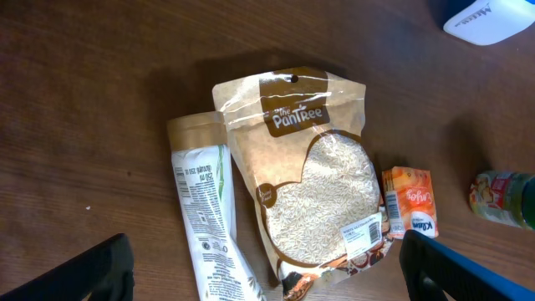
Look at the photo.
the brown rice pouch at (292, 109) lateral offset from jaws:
1.0 inches to the right
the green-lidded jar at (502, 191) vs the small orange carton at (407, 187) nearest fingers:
the small orange carton
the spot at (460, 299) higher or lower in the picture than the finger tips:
lower
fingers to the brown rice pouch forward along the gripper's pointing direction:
7.5 inches
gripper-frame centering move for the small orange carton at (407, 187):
6.0 inches to the right / 3.7 inches down
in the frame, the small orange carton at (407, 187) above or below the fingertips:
above
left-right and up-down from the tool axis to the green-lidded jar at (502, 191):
11.2 inches to the right / 4.5 inches down
